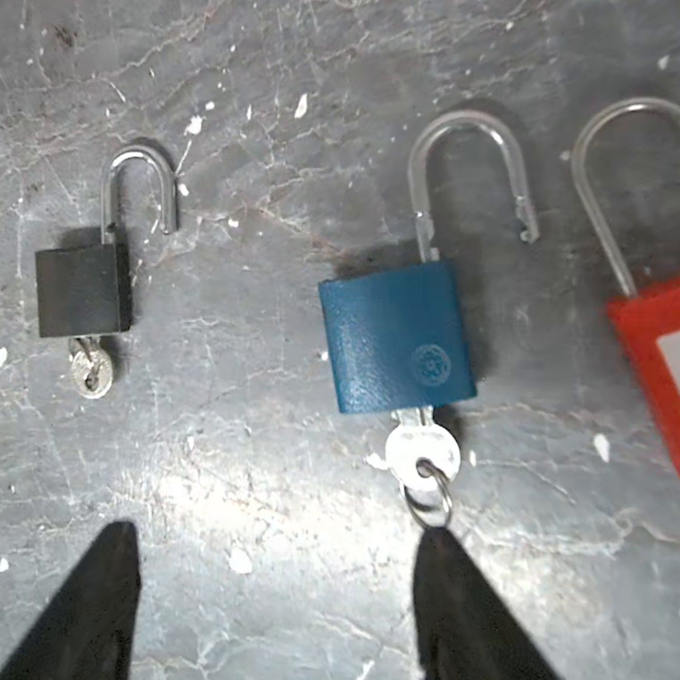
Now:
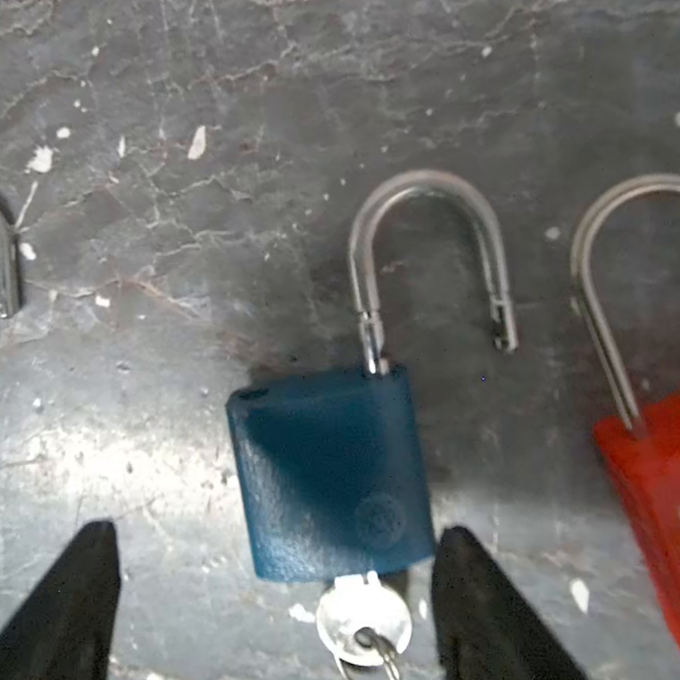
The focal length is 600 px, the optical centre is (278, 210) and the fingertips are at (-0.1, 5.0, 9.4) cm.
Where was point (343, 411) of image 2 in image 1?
[400, 284]
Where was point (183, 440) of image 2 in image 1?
[288, 324]
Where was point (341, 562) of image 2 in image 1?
[403, 396]
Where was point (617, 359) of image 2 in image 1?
[611, 238]
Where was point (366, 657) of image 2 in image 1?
[424, 483]
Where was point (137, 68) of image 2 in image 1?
[260, 57]
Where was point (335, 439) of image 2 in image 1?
[395, 305]
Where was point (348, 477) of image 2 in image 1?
[406, 333]
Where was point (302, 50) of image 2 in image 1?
[375, 36]
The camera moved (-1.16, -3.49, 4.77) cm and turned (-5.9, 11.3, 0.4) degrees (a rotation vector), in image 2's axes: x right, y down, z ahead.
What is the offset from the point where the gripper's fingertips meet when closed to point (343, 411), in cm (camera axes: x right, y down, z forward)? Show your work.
Same point in image 1: (400, 284)
Lens distortion: small
Without the rotation = (400, 284) rotated by (5.9, -11.3, -0.4) degrees = (280, 220)
Disparity in y = 220 - 411 = -191 px
Pixels from centre = 220 - 210 = 10 px
Depth = (focal length × move down - pixels from centre × move ahead) / disparity = (600 × (-3.49) - 10 × 4.77) / (-191) = (-2094 - 47.7) / (-191) = -2141.7 / (-191) = 11.2 cm
Right of the camera ≈ 1.2 cm
Down from the camera ≈ 3.5 cm
Offset = (right, down, depth) - fingertips = (1.2, 3.5, 11.2) - (-0.1, 5.0, 9.4) = (1.3, -1.5, 1.8) cm
Would the fingertips close on that exact spot? no
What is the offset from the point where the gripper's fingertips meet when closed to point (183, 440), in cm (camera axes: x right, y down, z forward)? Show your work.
Same point in image 1: (288, 324)
Lens distortion: small
Without the rotation = (288, 324) rotated by (5.9, -11.3, -0.4) degrees = (170, 262)
Disparity in y = 262 - 440 = -178 px
Pixels from centre = 262 - 210 = 52 px
Depth = (focal length × move down - pixels from centre × move ahead) / disparity = (600 × (-3.49) - 52 × 4.77) / (-178) = (-2094 - 248.04) / (-178) = -2342.04 / (-178) = 13.2 cm
Right of the camera ≈ -2.1 cm
Down from the camera ≈ 4.7 cm
Offset = (right, down, depth) - fingertips = (-2.1, 4.7, 13.2) - (-0.1, 5.0, 9.4) = (-2.0, -0.3, 3.8) cm
Would the fingertips close on that exact spot? no
